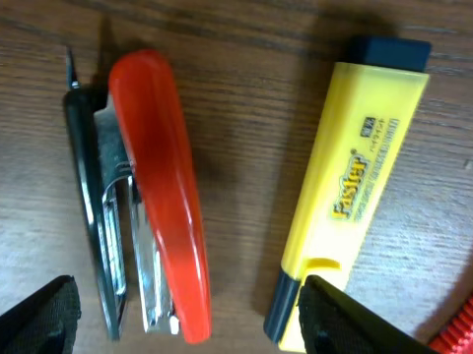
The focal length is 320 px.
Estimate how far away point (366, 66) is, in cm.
8.7
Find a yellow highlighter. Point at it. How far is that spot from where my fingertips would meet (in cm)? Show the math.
Where the fingertips would meet: pixel (189, 291), depth ≈ 9.5 cm
Yellow highlighter: pixel (379, 82), depth ≈ 8.8 cm
Forward = object depth - fingertip depth = 8.8 - 9.5 = -0.7 cm
Right of the fingertips ≈ 5.3 cm
Down from the fingertips ≈ -6.0 cm
Total distance = √(forward² + right² + down²) = √((-0.7)² + 5.3² + (-6.0)²) = 8.0 cm
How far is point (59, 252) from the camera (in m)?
0.13
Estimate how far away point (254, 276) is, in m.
0.13
